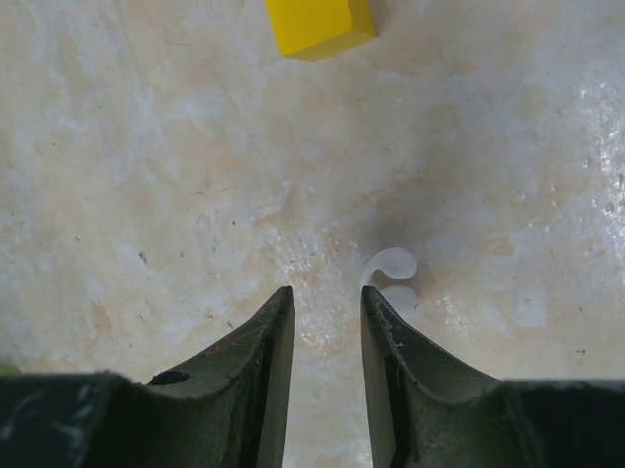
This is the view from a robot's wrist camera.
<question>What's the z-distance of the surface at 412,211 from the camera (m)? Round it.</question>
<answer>I'd say 0.15 metres.</answer>
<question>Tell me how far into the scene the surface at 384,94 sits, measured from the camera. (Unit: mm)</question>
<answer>Its depth is about 147 millimetres.</answer>
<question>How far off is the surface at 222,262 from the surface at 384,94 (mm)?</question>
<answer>My estimate is 105 millimetres.</answer>
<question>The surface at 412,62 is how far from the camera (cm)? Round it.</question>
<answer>14 centimetres from the camera.</answer>
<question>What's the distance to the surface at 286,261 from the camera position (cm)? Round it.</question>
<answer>I'd say 18 centimetres.</answer>
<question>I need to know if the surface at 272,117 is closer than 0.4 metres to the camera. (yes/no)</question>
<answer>yes</answer>
